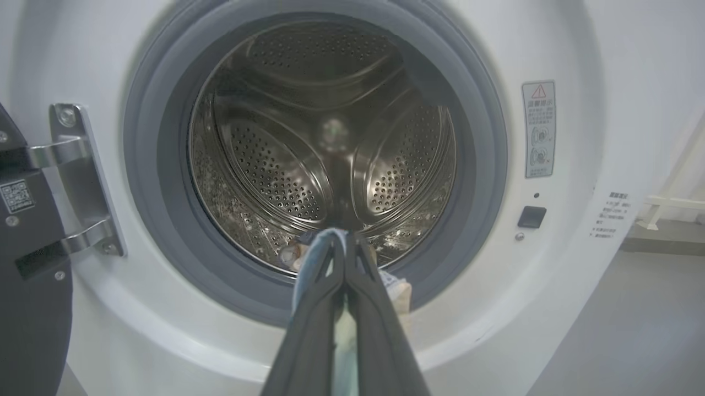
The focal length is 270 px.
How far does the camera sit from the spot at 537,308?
About 23.6 cm

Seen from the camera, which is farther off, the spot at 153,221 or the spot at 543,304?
The spot at 543,304

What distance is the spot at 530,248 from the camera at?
About 21.7 cm

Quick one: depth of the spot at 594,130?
About 17.1 cm

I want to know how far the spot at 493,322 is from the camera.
About 24.9 cm

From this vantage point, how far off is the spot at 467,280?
About 23.9 cm

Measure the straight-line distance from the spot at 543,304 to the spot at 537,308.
About 0.7 cm

